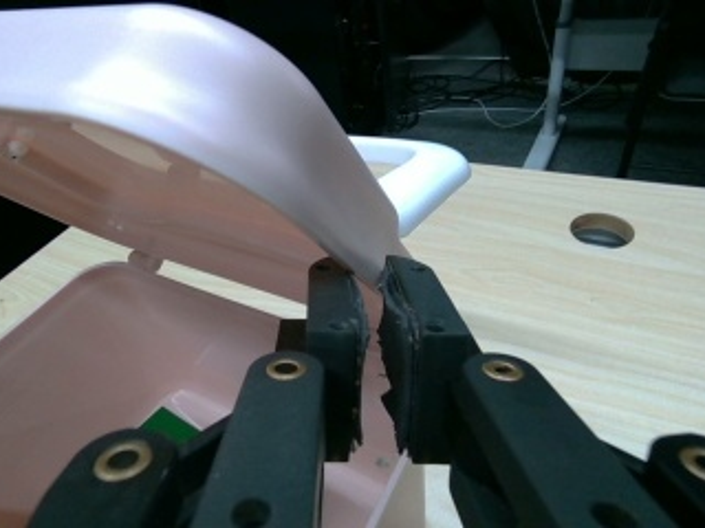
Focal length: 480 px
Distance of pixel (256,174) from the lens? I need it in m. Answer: About 0.075 metres.
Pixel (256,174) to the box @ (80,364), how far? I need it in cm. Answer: Around 26.3 centimetres.
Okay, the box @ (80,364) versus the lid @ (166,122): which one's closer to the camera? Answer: I'd say the lid.
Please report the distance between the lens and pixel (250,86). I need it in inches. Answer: Depth: 2.9 inches.
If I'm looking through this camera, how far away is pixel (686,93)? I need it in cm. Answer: Depth: 103.7 centimetres.
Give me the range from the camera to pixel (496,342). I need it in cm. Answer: The camera is 35.2 centimetres from pixel (496,342).
